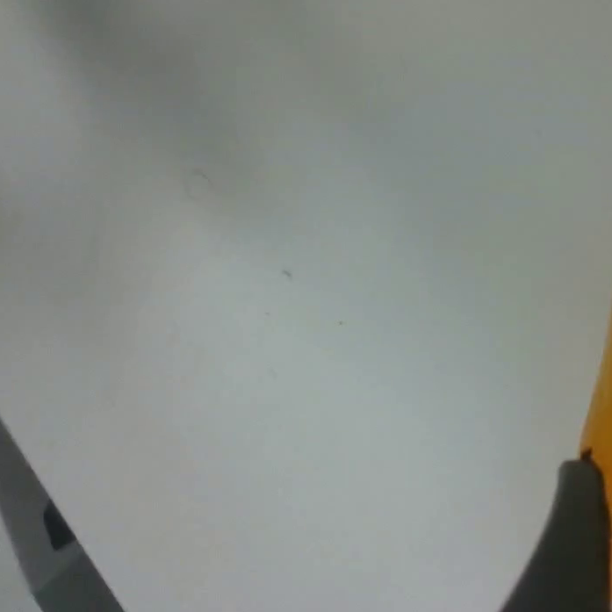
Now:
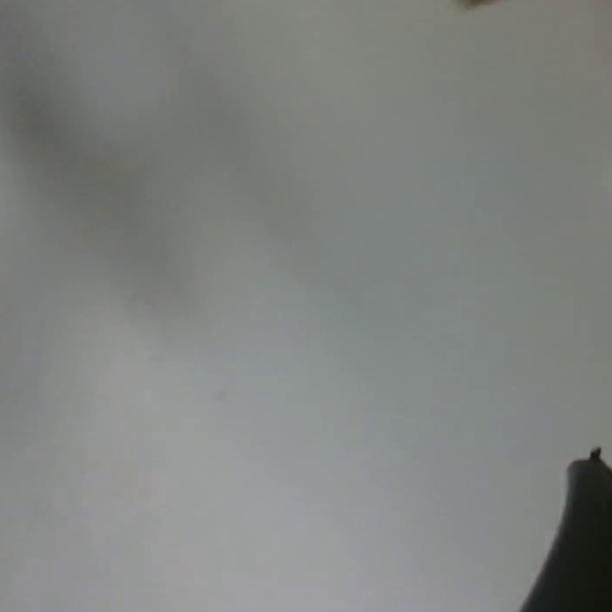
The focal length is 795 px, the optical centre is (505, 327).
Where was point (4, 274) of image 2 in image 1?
[89, 141]
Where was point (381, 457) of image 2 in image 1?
[491, 343]
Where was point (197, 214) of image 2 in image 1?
[289, 67]
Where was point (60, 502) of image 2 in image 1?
[150, 387]
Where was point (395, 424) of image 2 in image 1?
[508, 306]
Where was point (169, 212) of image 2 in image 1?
[259, 65]
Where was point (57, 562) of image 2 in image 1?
[149, 450]
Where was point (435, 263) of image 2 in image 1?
[558, 116]
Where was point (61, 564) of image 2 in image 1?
[153, 452]
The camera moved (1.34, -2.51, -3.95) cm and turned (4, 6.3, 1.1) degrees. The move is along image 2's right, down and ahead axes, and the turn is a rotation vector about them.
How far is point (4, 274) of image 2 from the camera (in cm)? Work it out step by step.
In image 1: (89, 141)
Lens distortion: small
Corrected for the turn = (89, 141) rotated by (-4, -6.3, -1.1) degrees = (-26, 198)
Parallax in y = 198 - 274 = -76 px
Pixels from centre = 198 - 327 = -129 px
Depth = (focal length × move down - pixels from centre × move ahead) / parallax = (795 × (-2.51) - (-129) × (-3.95)) / (-76) = (-1995.45 - 509.55) / (-76) = -2505 / (-76) = 33.0 cm
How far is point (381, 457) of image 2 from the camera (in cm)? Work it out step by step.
In image 1: (491, 343)
Lens distortion: small
Corrected for the turn = (491, 343) rotated by (-4, -6.3, -1.1) degrees = (404, 400)
Parallax in y = 400 - 457 = -57 px
Pixels from centre = 400 - 327 = 73 px
Depth = (focal length × move down - pixels from centre × move ahead) / parallax = (795 × (-2.51) - 73 × (-3.95)) / (-57) = (-1995.45 - (-288.35)) / (-57) = -1707.1 / (-57) = 29.9 cm
